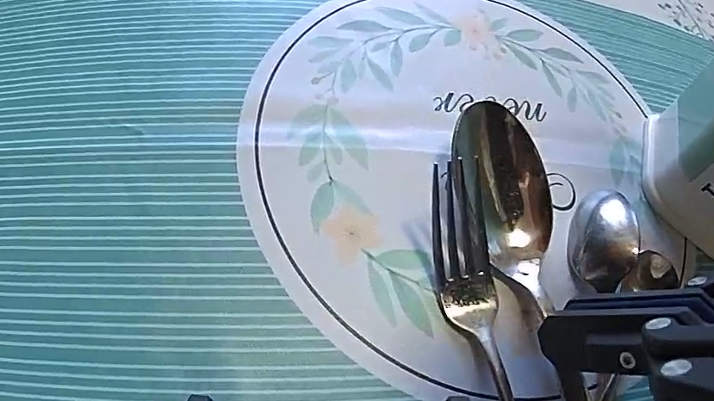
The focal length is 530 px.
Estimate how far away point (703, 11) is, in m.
0.298
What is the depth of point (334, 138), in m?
0.198
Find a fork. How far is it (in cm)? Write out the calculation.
Position in the image: (466, 292)
Opposite edges: (442, 314), (497, 305)
Size in the image = sqrt((497 - 442)^2 + (314 - 305)^2) = 56 px
Actual size ≈ 1.9 cm
Depth = focal length * actual size / size in the image = 530 * 1.9 / 56 = 18.0 cm
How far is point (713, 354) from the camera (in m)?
0.102
